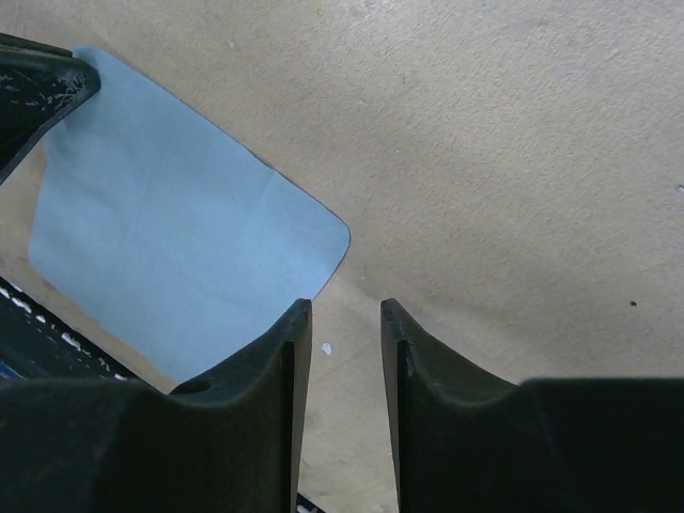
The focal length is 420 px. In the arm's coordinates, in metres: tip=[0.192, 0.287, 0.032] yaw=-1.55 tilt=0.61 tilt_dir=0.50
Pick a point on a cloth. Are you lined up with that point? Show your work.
Cloth: at (171, 235)
Spot straight below the gripper: (362, 283)
Error right in the picture ≈ -0.090 m
Error up in the picture ≈ 0.013 m
Picture right, in the arm's axes = (cos(yaw), sin(yaw)) = (cos(-1.55), sin(-1.55)) = (0.021, -1.000)
Picture up, in the arm's axes = (-sin(yaw), cos(yaw)) = (1.000, 0.021)
Move = error right × picture right + error up × picture up = -0.090 × (0.021, -1.000) + 0.013 × (1.000, 0.021) = (0.011, 0.090) m
New position = tip + move = (0.192, 0.287) + (0.011, 0.090) = (0.203, 0.377) m
Distance to move = √(0.011² + 0.090²) = 0.091 m
Lined up (within 0.02 m)? 0.091 ≥ 0.02, so no
